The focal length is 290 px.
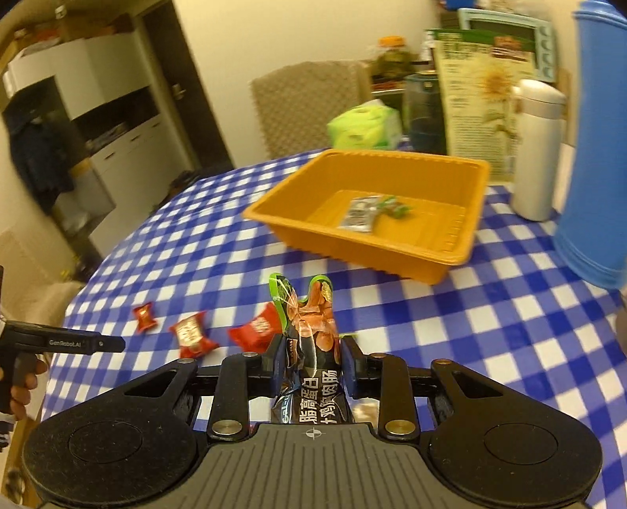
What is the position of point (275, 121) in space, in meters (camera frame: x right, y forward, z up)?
(-0.153, 1.117, 0.546)

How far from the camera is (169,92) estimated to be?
260.6 cm

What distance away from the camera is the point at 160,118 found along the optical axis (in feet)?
8.524

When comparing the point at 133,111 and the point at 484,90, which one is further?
the point at 133,111

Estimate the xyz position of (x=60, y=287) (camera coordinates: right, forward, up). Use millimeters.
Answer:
(-1475, 1245, -162)

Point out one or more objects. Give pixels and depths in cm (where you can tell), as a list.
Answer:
- orange tray (460, 243): 23.7 cm
- printed box (477, 101): 36.0 cm
- small snack packet (361, 213): 37.8 cm
- blue cylinder (598, 148)
- white flask (537, 152): 26.7 cm

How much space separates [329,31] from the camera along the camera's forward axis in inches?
40.82

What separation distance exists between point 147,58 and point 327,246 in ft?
10.723

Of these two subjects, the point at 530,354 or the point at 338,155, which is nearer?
the point at 530,354

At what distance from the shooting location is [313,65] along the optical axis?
0.980 meters

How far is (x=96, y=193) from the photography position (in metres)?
1.861

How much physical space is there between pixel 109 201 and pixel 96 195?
0.415ft

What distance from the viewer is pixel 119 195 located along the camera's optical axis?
2053 mm

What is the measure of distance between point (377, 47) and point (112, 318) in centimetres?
129.7

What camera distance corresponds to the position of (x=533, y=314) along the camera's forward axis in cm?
22.7

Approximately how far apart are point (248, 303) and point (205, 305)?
0.063 meters

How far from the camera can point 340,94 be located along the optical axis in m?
1.026
